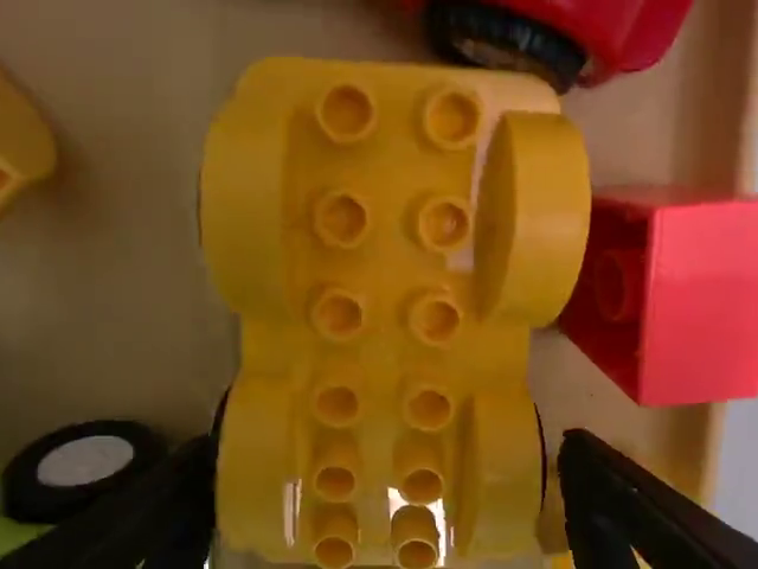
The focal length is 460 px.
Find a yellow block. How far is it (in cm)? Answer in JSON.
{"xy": [387, 254], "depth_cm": 7.3}
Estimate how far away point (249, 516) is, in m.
0.07
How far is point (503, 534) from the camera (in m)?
0.08
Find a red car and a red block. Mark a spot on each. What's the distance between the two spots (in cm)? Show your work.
Red car: at (570, 42), depth: about 6.7 cm
Red block: at (661, 311), depth: about 6.9 cm
Offset in the image plane: about 4.2 cm
Depth offset = 6.9 - 6.7 = 0.2 cm
Straight-line distance = sqrt(offset in the image plane^2 + depth offset^2) = sqrt(4.2^2 + 0.2^2) = 4.2 cm
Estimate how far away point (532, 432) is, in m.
0.08
